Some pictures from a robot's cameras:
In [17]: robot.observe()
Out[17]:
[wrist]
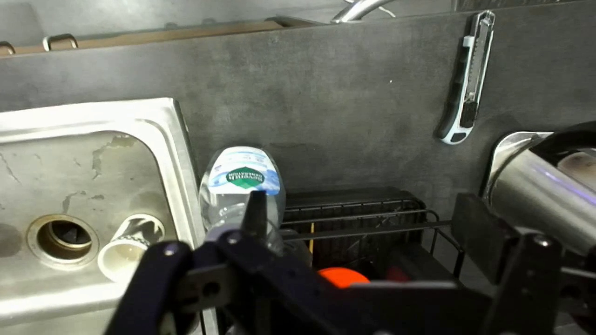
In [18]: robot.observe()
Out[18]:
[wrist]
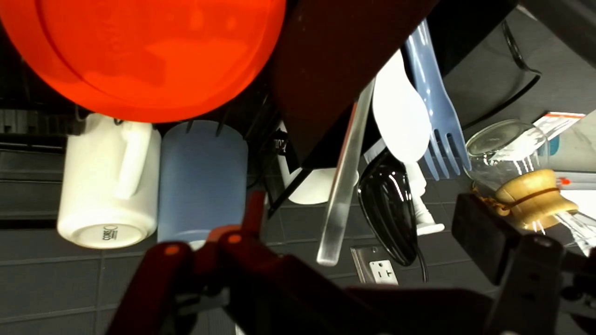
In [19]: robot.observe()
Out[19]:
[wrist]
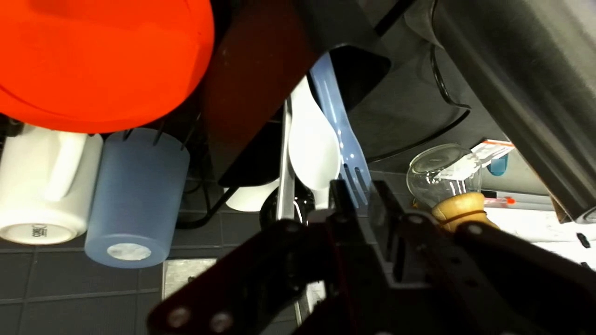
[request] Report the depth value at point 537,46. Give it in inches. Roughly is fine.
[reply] 9 inches
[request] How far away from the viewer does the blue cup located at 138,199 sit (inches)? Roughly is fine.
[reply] 12 inches
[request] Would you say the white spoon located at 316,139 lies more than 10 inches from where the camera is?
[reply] no
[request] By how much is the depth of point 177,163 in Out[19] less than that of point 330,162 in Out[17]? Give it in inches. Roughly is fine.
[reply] 4 inches
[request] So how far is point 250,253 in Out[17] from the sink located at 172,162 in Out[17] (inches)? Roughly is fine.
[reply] 14 inches
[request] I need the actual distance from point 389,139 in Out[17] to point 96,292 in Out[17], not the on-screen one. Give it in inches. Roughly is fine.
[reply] 23 inches
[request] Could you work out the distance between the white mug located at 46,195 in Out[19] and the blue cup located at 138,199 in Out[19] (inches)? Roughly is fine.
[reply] 3 inches
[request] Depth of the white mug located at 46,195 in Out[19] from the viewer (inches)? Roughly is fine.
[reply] 11 inches
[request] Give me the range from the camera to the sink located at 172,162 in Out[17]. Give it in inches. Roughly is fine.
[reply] 17 inches
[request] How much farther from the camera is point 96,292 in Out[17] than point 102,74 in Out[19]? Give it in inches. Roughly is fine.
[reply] 15 inches
